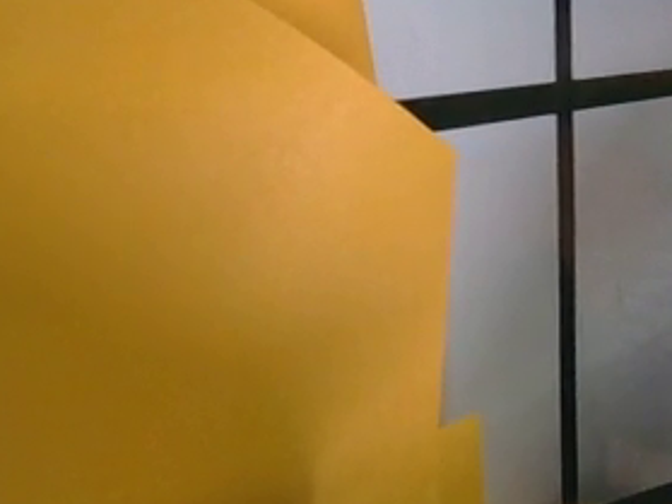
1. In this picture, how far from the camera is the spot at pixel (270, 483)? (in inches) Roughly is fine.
Looks like 3 in.
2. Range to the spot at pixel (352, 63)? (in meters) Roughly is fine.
Close to 0.10 m.
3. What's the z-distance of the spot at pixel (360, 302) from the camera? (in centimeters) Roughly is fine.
Maybe 9 cm.
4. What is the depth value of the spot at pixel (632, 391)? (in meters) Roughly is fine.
That's 0.14 m.
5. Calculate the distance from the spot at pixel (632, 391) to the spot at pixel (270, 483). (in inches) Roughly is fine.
Roughly 3 in in a straight line.
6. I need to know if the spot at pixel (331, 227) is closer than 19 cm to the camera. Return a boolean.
True
